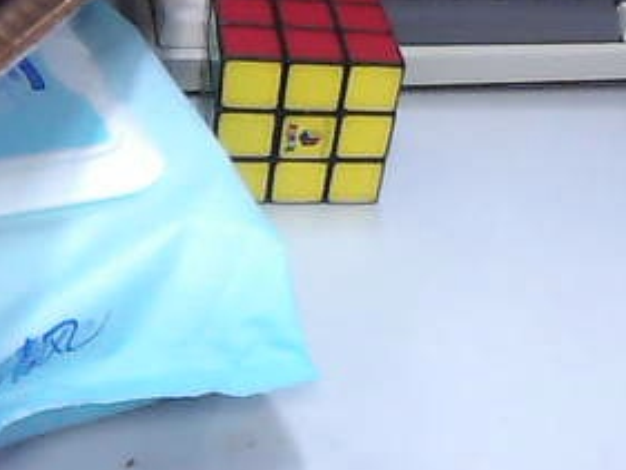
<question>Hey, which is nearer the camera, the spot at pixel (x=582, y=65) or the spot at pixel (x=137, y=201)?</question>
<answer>spot at pixel (x=137, y=201)</answer>
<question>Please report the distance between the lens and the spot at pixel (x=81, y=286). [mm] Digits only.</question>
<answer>250</answer>
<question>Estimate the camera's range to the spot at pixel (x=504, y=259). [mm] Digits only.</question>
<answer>333</answer>
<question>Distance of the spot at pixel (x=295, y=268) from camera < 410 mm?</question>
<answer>yes</answer>
